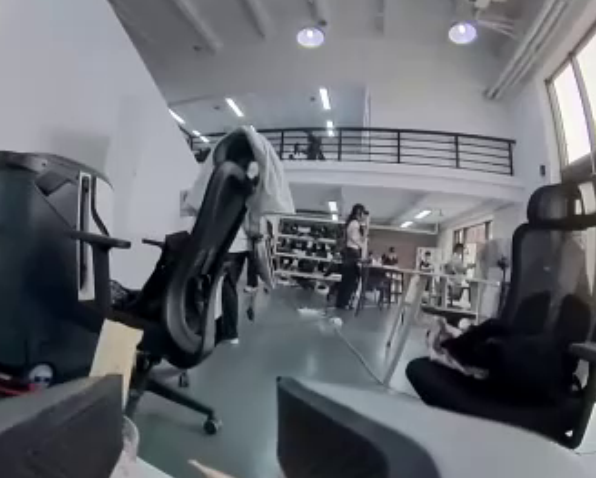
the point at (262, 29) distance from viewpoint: 5.34m.
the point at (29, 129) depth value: 1.38m.
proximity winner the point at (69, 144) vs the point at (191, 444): The point at (191, 444).
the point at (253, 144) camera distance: 0.91m.
